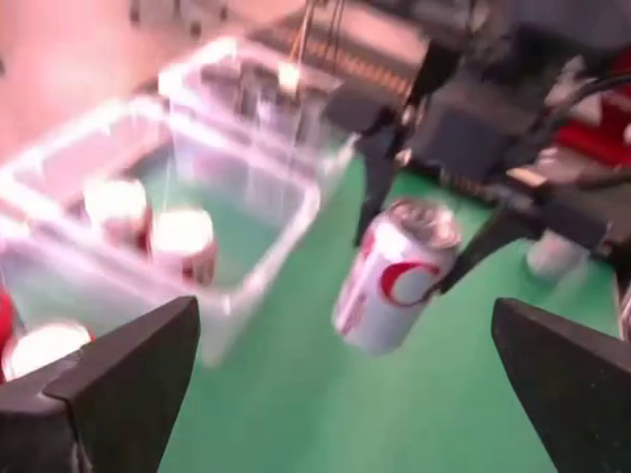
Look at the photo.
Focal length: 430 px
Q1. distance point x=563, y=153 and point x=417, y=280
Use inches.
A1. They're about 103.4 inches apart.

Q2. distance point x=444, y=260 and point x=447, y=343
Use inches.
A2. They're about 11.3 inches apart.

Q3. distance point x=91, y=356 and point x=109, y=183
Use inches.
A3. They're about 15.4 inches apart.

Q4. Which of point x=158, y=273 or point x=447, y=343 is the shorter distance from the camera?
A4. Point x=158, y=273, I think.

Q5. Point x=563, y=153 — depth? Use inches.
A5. I'd say 97.4 inches.

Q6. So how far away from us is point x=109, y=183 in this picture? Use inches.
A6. I'd estimate 16.4 inches.

